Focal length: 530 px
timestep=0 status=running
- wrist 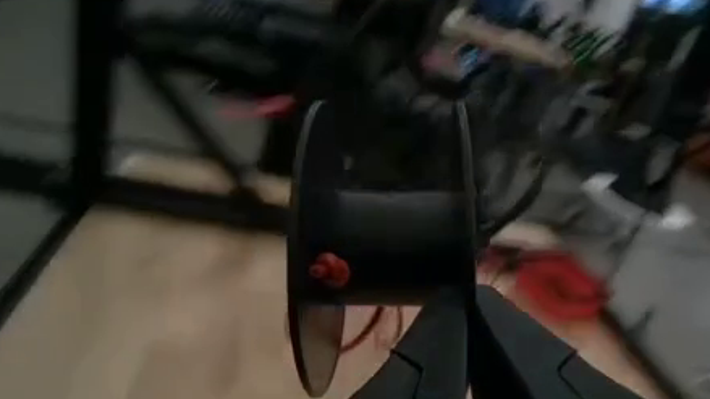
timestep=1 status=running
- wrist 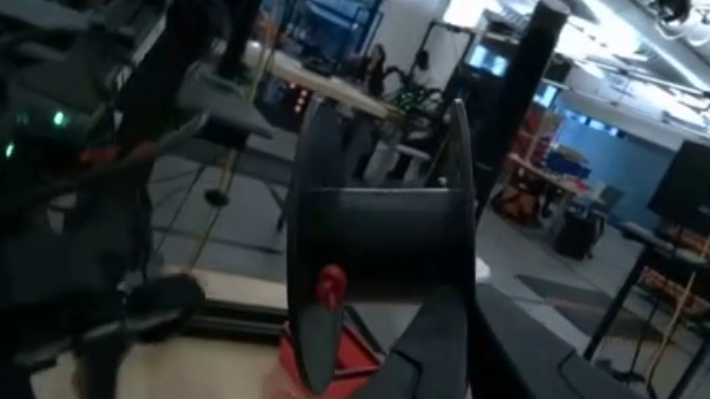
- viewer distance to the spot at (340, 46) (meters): 5.22
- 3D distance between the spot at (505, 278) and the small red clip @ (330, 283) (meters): 4.12
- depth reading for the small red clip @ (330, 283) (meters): 0.12
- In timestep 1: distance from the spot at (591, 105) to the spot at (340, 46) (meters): 2.52
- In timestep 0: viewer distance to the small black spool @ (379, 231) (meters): 0.12
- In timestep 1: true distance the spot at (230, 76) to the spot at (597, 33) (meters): 4.43
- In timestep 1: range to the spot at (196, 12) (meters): 0.47
